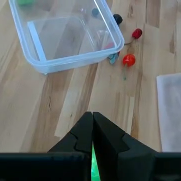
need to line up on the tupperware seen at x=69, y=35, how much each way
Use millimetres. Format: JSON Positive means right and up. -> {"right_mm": -33, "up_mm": 50}
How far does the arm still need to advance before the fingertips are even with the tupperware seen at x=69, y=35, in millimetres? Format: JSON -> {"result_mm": 260}
